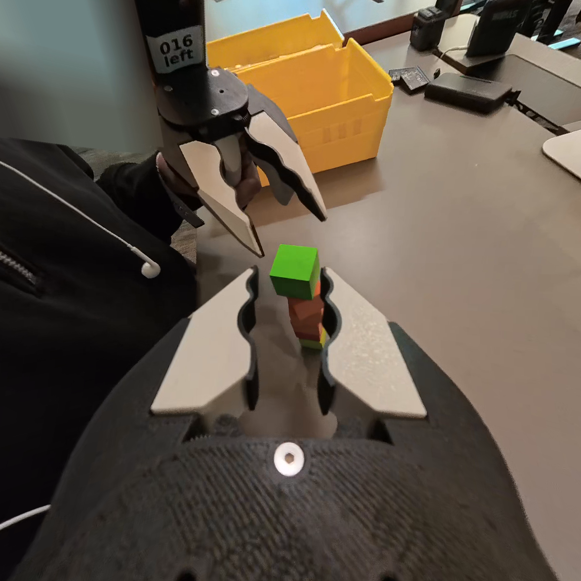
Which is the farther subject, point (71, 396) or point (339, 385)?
point (71, 396)

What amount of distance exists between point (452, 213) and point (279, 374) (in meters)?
0.31

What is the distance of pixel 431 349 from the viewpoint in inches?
9.94

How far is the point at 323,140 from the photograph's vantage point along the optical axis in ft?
1.22

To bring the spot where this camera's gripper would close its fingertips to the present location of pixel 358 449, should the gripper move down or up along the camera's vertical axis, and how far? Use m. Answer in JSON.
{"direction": "down", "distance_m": 0.048}

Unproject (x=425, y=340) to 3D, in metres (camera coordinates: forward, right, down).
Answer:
(0.258, 0.143, 0.053)

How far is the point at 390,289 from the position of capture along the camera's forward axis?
295 mm

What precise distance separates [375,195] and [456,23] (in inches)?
26.36

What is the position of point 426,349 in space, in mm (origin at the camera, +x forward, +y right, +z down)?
(253, 142, 61)

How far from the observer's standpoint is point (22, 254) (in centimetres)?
16.4

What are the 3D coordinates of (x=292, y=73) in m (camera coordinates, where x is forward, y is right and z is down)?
(0.454, 0.004, -0.404)

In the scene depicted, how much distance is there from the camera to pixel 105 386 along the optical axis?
18.1 centimetres

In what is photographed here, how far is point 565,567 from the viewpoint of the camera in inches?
6.59

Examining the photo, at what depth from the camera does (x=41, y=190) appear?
0.19 metres

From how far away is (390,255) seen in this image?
31.8cm

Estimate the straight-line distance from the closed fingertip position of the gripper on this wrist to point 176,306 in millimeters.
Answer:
195

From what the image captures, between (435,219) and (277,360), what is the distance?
0.930 feet

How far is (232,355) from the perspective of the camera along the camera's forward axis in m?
0.08

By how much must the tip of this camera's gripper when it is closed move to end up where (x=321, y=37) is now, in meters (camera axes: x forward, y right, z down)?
(0.415, 0.072, -0.575)

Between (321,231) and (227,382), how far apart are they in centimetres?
31.8

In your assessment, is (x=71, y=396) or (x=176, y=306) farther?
(x=176, y=306)

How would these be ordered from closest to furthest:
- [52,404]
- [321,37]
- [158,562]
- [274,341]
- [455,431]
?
1. [158,562]
2. [455,431]
3. [52,404]
4. [274,341]
5. [321,37]

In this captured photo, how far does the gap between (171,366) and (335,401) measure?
51 millimetres

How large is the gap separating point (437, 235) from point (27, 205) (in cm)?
40.9

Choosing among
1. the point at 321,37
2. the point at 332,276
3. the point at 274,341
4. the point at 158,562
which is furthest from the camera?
the point at 321,37

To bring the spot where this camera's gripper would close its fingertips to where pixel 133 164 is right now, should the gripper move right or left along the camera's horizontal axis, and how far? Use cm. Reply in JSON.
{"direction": "left", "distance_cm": 19.5}

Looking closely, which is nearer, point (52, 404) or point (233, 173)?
point (52, 404)
